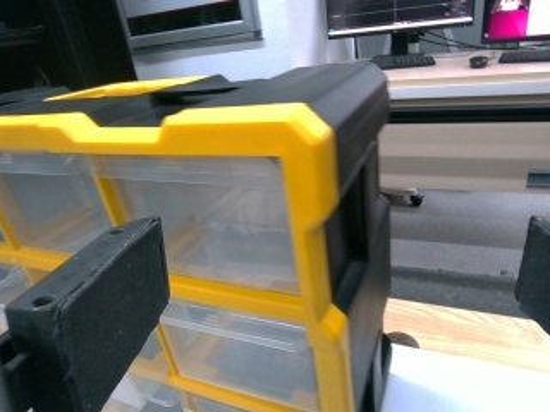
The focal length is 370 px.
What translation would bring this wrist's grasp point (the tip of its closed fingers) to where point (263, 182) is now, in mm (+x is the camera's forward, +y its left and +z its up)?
(49, 23, 16)

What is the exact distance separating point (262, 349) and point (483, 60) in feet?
4.385

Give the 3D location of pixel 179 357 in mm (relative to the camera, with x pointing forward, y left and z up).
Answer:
(275, 68, -109)

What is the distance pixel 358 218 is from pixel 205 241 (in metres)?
0.088

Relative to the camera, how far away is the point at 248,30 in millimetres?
1343

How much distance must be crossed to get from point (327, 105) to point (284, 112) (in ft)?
0.086

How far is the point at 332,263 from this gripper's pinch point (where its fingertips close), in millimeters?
81

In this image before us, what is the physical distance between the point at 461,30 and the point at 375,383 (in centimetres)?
166.8

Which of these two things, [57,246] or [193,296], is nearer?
[193,296]

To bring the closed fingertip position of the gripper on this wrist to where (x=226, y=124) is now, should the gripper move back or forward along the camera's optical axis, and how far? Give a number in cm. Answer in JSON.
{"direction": "forward", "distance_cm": 4.1}

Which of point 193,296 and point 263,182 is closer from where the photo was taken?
point 263,182

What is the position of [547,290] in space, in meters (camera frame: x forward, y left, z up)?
(0.079, -0.062, -0.019)

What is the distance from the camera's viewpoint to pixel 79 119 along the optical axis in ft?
0.657

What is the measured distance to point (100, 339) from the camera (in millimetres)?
70

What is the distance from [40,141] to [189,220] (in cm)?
9.0

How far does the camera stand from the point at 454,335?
17.08 inches

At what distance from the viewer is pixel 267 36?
4.357 feet

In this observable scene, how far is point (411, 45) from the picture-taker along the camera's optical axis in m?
1.572

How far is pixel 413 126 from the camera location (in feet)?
4.344

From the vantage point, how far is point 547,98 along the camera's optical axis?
3.174ft

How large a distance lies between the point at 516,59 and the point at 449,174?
0.445m

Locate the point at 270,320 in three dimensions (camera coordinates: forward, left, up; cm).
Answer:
(20.4, 0.2, -6.2)

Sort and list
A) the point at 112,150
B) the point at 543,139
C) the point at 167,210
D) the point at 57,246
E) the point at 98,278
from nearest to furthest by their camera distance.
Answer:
1. the point at 98,278
2. the point at 112,150
3. the point at 167,210
4. the point at 57,246
5. the point at 543,139

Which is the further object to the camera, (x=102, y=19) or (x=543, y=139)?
(x=102, y=19)

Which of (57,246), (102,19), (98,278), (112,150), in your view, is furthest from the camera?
(102,19)

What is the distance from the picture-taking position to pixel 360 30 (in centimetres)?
155.4

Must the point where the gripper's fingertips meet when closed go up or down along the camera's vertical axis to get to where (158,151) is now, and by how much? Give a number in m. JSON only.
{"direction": "up", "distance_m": 0.031}
